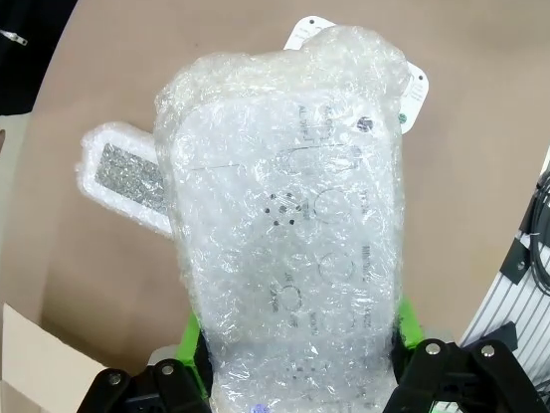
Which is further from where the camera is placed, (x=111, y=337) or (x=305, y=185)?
(x=111, y=337)

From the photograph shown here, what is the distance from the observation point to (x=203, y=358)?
11.7 centimetres

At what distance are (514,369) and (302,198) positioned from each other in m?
0.082

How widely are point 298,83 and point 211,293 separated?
71 mm

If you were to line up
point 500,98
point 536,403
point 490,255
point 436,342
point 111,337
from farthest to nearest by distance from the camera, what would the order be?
point 111,337, point 490,255, point 500,98, point 436,342, point 536,403

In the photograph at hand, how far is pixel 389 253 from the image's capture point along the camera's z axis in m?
0.107

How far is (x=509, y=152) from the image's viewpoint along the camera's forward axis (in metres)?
0.350

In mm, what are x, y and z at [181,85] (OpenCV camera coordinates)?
(-29, -38, 106)

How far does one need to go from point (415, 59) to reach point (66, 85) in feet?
1.301

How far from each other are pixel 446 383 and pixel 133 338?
15.68 inches

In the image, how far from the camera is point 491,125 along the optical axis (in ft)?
1.139

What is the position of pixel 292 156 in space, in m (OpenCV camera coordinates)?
(0.005, -0.014, 0.100)

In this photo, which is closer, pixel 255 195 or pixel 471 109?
pixel 255 195

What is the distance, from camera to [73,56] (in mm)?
353

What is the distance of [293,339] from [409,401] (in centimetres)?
4.8

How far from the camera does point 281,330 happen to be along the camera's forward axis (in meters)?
0.116

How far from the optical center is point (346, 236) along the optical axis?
0.106 m

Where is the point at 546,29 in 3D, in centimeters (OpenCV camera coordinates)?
(34.5, -22.5, 32.2)

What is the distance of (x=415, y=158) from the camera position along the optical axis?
35.7 cm

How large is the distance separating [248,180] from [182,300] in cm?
32.2

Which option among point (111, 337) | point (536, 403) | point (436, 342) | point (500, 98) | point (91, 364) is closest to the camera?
point (536, 403)

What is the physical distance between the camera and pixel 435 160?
35.6cm

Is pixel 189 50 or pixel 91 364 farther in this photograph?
pixel 189 50
